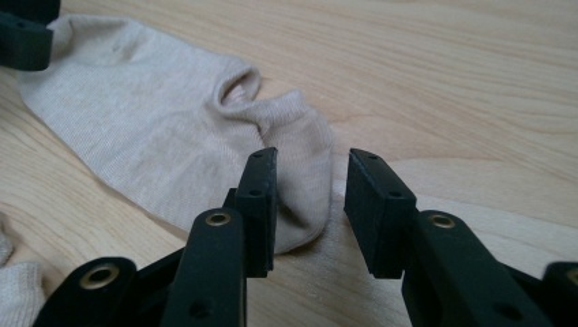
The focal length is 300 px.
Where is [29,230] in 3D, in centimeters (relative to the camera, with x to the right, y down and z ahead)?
(-10.1, 2.7, 11.5)

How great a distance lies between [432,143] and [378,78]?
43mm

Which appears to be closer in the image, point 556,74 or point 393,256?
point 393,256

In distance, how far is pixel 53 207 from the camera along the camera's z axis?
0.120 meters

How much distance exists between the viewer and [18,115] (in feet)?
0.479

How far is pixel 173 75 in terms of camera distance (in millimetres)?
147

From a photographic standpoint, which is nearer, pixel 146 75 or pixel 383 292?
pixel 383 292

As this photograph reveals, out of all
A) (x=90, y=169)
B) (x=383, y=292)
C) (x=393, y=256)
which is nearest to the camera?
(x=393, y=256)

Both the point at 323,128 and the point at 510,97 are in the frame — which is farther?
the point at 510,97

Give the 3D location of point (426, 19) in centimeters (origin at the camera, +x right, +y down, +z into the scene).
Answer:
(7.9, -8.3, 16.9)

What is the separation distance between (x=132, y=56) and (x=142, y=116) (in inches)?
2.14

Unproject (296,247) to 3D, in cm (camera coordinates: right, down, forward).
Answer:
(0.3, 2.8, 10.0)

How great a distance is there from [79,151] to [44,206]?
26 mm

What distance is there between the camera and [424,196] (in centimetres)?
11.5

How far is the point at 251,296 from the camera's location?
99 mm

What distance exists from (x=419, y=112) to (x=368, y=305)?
0.087 meters

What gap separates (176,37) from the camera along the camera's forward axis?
166 mm

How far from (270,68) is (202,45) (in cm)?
4.4

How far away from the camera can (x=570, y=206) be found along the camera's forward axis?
11.1 centimetres

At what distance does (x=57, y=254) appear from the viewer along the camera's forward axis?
0.110m

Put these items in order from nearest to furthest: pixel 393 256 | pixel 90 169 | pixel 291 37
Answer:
pixel 393 256 < pixel 90 169 < pixel 291 37

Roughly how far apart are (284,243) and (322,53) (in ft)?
0.350

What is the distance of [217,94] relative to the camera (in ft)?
0.423
